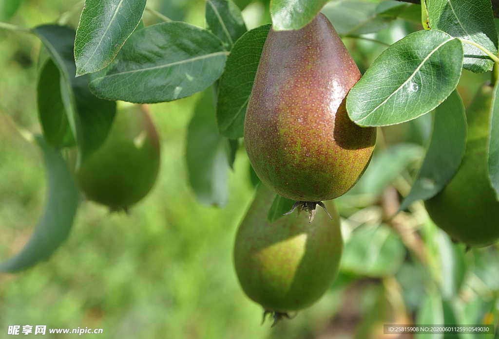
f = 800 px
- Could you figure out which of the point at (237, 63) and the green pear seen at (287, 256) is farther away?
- The green pear seen at (287, 256)
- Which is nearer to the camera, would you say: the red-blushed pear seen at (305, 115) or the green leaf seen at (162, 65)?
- The red-blushed pear
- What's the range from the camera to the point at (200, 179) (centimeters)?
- Roughly 63.0 cm
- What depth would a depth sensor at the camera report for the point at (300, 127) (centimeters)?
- Roughly 35.5 cm
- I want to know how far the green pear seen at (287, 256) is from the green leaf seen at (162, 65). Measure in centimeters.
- Roughly 14.5 cm
